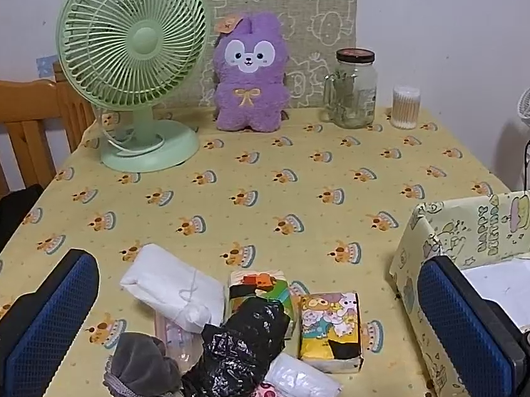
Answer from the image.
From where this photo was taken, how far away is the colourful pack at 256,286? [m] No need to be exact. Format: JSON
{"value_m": 0.33}
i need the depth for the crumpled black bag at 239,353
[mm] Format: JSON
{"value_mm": 238}
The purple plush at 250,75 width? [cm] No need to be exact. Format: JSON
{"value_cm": 13}
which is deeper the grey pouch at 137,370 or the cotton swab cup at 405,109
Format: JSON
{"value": "cotton swab cup"}
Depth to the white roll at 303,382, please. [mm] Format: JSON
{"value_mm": 242}
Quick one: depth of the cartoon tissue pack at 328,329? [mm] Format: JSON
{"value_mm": 280}
